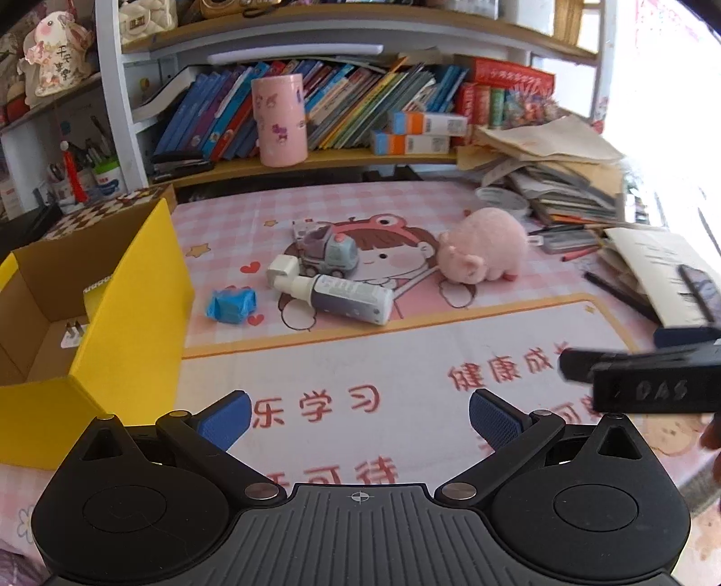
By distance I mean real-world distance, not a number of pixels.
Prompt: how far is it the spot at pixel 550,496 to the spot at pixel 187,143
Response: 0.706 m.

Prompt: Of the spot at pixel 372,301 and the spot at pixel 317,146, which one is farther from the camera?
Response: The spot at pixel 317,146.

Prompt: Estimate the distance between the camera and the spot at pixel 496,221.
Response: 0.313 m.

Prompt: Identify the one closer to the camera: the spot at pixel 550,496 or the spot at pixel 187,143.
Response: The spot at pixel 550,496.

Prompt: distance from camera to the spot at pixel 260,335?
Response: 0.293 m.

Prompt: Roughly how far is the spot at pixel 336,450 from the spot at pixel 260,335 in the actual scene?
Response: 0.131 m.

